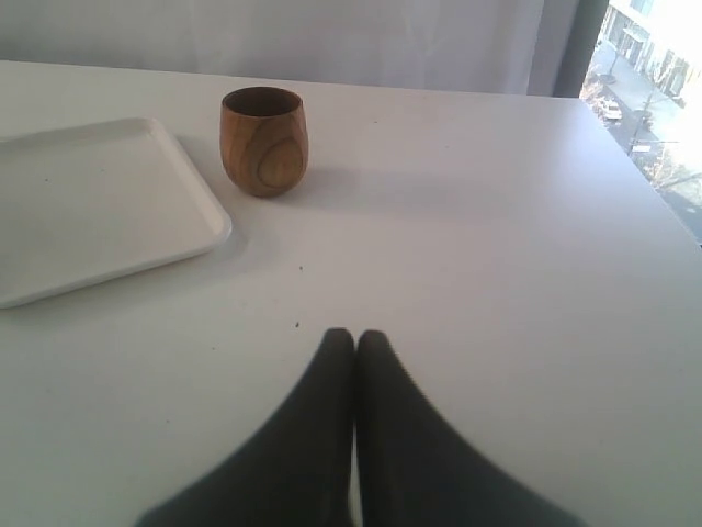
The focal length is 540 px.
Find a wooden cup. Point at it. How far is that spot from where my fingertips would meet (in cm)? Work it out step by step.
Where the fingertips would meet: at (356, 390), depth ≈ 12.0 cm
Wooden cup: at (264, 142), depth ≈ 46.4 cm
Ahead = object depth − fingertip depth = 46.4 − 12.0 = 34.4 cm
Right of the fingertips ≈ -7.4 cm
Down from the fingertips ≈ -11.6 cm
Total distance = √(ahead² + right² + down²) = √(34.4² + (-7.4)² + (-11.6)²) = 37.0 cm
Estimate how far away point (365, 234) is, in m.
0.454
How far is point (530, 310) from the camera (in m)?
0.384
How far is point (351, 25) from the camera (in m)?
0.771
